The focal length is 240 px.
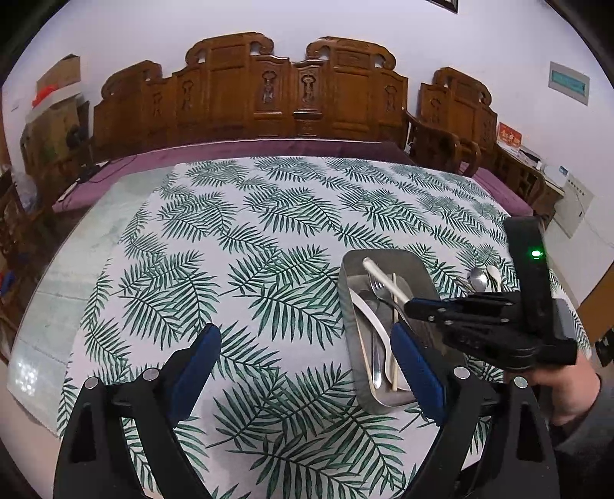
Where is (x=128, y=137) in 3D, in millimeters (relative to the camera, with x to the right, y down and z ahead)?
(-1166, -812, 1055)

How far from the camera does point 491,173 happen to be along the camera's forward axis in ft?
3.880

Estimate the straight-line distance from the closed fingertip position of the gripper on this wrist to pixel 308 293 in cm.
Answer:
20.2

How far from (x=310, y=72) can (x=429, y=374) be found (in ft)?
4.710

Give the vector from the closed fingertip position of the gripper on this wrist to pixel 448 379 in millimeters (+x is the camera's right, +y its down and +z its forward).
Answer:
(54, 10, -61)

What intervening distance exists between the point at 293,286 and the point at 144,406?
0.287 meters

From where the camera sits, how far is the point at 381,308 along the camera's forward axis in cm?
31.3

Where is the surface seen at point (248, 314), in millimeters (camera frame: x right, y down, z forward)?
(-77, 71, 300)

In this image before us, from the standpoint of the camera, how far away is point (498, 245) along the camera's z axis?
0.450 meters

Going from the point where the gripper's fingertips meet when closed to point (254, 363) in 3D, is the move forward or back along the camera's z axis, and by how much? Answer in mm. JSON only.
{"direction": "forward", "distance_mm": 122}

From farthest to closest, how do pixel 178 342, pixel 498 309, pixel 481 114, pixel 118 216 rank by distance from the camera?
pixel 481 114
pixel 118 216
pixel 178 342
pixel 498 309

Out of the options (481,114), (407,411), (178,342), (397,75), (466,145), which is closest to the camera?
(407,411)

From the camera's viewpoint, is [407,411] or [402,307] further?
[402,307]

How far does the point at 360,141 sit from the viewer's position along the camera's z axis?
47.58 inches

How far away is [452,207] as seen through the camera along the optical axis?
54.8 cm

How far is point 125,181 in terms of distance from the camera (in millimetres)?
588

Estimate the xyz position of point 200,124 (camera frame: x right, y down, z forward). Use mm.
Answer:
(-616, -795, 1102)

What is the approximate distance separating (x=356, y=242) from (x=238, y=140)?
3.484 feet

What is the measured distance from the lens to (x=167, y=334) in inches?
10.48

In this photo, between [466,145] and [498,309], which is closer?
[498,309]

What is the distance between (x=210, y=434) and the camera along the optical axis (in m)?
0.187

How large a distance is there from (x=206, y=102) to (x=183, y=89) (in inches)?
7.54

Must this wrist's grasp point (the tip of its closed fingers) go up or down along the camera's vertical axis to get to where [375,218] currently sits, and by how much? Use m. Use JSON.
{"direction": "up", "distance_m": 0.122}

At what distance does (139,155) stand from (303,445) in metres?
1.602

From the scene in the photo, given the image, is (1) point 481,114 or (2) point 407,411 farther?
(1) point 481,114

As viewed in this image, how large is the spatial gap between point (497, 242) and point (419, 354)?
0.582 m

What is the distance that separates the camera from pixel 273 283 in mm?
341
